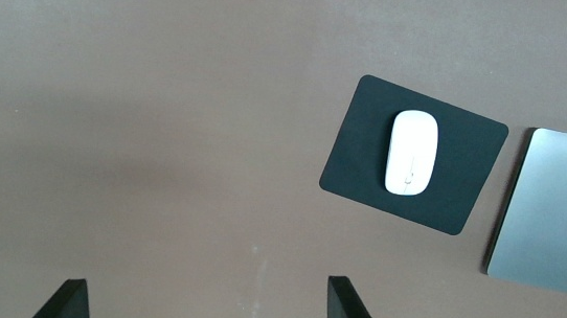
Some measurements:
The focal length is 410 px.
Operator: Edge to edge, how wide is the mouse at x=412, y=151 in inches? Tell me briefly.
Robot: Around 2.2 in across.
Operator: Estimate the physical length of the mouse at x=412, y=151 from the picture. Report lengths in inches. Answer in a sentence.
Robot: It's 4.3 in long.
Operator: Guess how far the mouse at x=412, y=151 is from the lens. Report lengths in inches. Tell me briefly.
Robot: Roughly 19.9 in.
